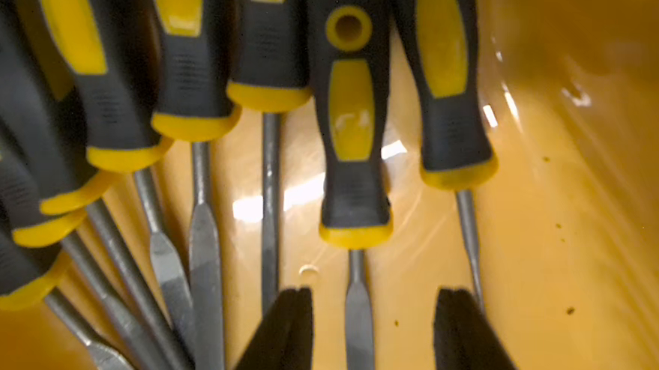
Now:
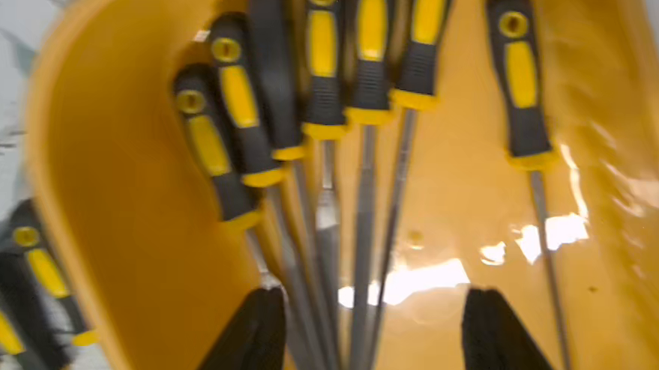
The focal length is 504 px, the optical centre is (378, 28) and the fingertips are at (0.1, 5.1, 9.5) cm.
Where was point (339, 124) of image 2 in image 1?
[147, 146]
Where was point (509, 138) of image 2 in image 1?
[423, 145]
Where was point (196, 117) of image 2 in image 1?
out of view
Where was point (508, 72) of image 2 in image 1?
[420, 42]
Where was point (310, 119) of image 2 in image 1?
[93, 142]
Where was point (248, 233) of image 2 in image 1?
[48, 299]
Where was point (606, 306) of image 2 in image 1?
[588, 328]
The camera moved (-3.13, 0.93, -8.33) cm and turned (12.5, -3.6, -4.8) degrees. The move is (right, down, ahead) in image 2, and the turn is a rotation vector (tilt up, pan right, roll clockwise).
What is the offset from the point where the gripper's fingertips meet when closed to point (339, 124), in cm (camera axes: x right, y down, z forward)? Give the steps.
Same point in image 1: (147, 146)
Lens distortion: small
Without the rotation = (147, 146) rotated by (-12.5, 3.6, 4.8) degrees = (155, 245)
Shift in x = 155 - 339 = -184 px
Pixels from centre = 155 - 378 = -223 px
Depth = (focal length * move right - pixels from centre * move ahead) / shift = (504 * (-3.13) - (-223) * (-8.33)) / (-184) = (-1577.52 - 1857.59) / (-184) = -3435.11 / (-184) = 18.7 cm
Right of the camera ~ -1.4 cm
Down from the camera ~ 3.3 cm
From the fingertips = (right, down, depth) - fingertips = (-1.4, 3.3, 18.7) - (0.1, 5.1, 9.5) = (-1.5, -1.8, 9.2) cm
Between the fingers? no
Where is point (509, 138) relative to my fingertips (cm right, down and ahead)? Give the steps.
Same point in image 1: (423, 145)
Lens distortion: small
Without the rotation = (423, 145) rotated by (-12.5, 3.6, 4.8) degrees = (444, 276)
Shift in y = 276 - 138 = 138 px
Pixels from centre = 276 - 28 = 248 px
Depth = (focal length * move down - pixels from centre * move ahead) / shift = (504 * 0.93 - 248 * (-8.33)) / 138 = (468.72 - (-2065.84)) / 138 = 2534.56 / 138 = 18.4 cm
Right of the camera ~ 4.8 cm
Down from the camera ~ 3.7 cm
From the fingertips = (right, down, depth) - fingertips = (4.8, 3.7, 18.4) - (0.1, 5.1, 9.5) = (4.7, -1.4, 8.9) cm
Between the fingers? no
